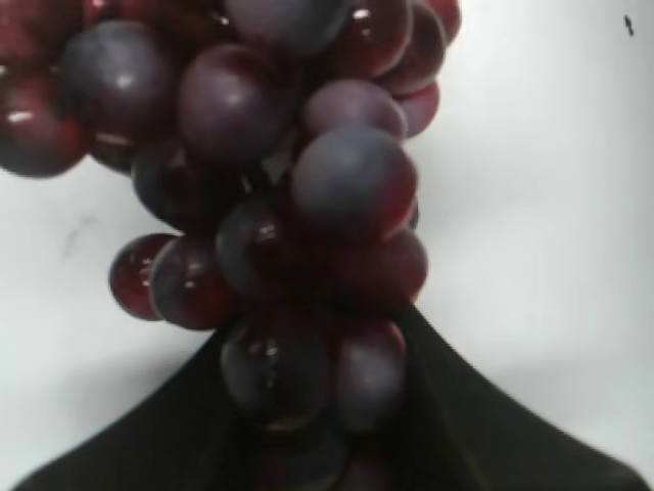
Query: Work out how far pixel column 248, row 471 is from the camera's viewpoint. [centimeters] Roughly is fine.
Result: 9 centimeters
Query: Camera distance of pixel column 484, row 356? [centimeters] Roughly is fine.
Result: 14 centimeters
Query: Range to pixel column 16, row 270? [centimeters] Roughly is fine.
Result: 15 centimeters
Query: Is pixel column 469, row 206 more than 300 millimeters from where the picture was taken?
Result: no
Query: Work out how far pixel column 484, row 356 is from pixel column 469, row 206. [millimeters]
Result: 42 millimeters
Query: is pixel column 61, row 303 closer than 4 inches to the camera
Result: no
